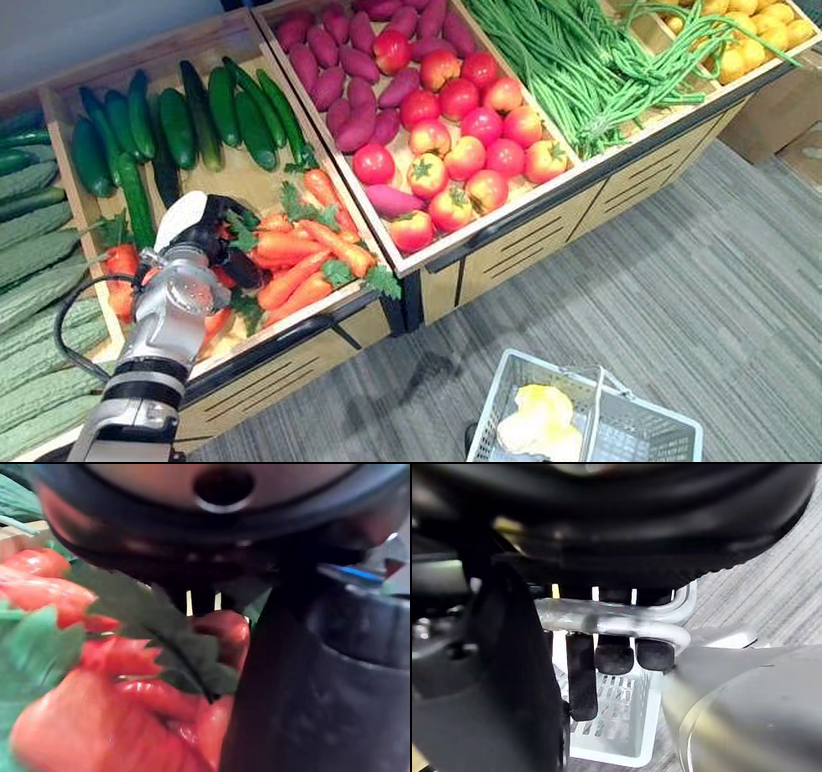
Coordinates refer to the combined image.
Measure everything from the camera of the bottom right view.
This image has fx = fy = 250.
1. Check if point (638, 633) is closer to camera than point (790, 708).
no
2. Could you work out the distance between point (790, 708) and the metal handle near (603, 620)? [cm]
approx 6.4cm
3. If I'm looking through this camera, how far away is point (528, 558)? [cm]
It's roughly 5.8cm from the lens.
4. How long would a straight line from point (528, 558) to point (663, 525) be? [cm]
Best guess: 3.1cm.
